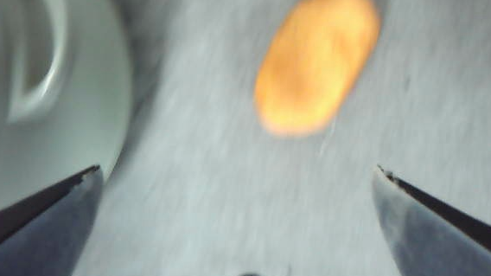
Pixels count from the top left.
fingertips—the orange-brown potato distance?
[A] 4.2 inches [B] 2.4 inches [C] 1.3 inches
Answer: A
